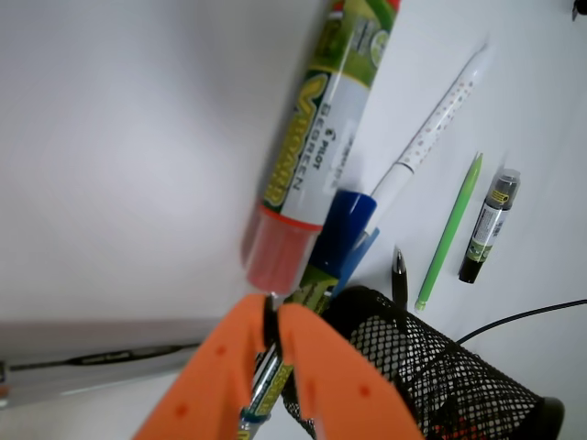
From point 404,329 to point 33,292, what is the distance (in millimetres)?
144

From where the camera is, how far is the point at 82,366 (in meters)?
0.079

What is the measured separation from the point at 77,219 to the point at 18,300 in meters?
0.022

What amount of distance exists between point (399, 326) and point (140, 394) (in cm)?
11.4

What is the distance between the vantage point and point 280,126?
98mm

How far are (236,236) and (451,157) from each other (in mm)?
161

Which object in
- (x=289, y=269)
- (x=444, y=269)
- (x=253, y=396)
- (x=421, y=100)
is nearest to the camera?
(x=289, y=269)

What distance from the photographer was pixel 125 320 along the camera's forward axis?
0.294ft

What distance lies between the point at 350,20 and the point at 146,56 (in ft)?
0.170

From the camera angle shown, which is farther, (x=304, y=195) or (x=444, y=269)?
(x=444, y=269)

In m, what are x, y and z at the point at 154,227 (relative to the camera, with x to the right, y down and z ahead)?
(-0.040, 0.001, 0.084)

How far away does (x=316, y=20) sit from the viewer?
92mm

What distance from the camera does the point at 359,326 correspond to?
155mm

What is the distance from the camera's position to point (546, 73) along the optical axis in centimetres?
27.1

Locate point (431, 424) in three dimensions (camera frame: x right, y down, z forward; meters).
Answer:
(0.050, 0.078, 0.122)

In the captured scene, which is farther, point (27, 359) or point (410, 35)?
point (410, 35)

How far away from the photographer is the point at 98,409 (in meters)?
0.097

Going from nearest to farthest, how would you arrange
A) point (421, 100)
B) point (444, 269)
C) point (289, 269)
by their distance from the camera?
point (289, 269) → point (421, 100) → point (444, 269)

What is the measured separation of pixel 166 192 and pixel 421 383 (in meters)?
0.125

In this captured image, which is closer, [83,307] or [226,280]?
[83,307]

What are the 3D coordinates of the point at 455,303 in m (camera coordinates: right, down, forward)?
(0.195, 0.101, 0.404)

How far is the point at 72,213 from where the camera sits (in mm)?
70

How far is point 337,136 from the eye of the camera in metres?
0.089
